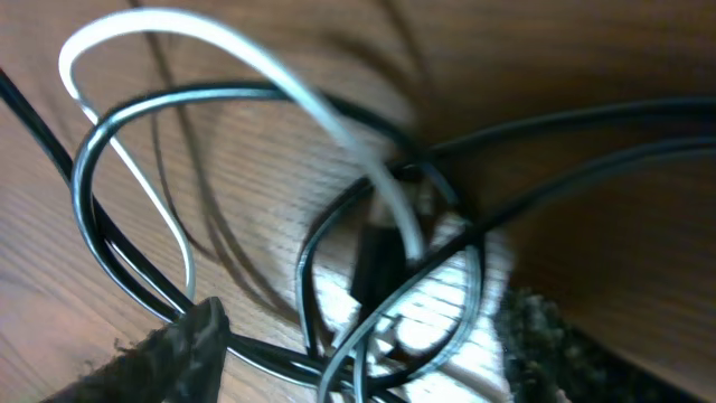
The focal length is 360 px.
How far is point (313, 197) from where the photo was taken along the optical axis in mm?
112

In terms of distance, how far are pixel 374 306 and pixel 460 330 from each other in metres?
0.03

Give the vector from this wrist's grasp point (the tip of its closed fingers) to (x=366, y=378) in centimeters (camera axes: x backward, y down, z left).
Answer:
(-1.3, 1.8, -0.4)

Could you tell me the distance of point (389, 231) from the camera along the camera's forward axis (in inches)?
3.85

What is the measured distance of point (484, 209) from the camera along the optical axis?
0.09m

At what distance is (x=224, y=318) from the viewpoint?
0.09m

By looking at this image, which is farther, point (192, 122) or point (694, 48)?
point (192, 122)

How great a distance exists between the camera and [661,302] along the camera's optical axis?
0.266 ft

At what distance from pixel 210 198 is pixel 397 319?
7.7 centimetres

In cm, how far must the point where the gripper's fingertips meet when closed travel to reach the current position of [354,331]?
0.3

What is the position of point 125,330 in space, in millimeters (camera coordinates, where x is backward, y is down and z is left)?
(-173, 63, 110)

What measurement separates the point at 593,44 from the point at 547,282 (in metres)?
0.06

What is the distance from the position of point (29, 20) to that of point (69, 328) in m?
0.15

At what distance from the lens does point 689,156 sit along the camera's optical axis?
7.3cm

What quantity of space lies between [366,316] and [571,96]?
0.07 m

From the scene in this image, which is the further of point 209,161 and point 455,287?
point 209,161

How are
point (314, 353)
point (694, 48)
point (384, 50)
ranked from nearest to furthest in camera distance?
point (694, 48) < point (384, 50) < point (314, 353)

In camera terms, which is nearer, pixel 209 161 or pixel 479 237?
pixel 479 237

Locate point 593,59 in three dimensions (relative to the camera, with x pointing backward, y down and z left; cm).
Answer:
(-7.6, -2.9, -5.0)

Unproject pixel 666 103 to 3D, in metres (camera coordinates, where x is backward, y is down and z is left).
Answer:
(-0.072, -0.019, -0.062)

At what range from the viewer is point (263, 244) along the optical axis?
0.12 meters

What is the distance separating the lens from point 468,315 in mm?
100

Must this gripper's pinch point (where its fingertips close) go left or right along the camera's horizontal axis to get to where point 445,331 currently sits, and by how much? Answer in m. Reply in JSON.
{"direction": "right", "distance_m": 0.027}

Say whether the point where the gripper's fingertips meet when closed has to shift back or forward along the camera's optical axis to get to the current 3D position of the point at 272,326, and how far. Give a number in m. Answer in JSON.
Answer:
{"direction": "forward", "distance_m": 0.037}

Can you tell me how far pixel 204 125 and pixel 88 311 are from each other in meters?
0.13

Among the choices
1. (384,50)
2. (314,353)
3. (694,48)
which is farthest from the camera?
(314,353)

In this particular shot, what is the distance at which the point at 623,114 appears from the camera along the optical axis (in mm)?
75
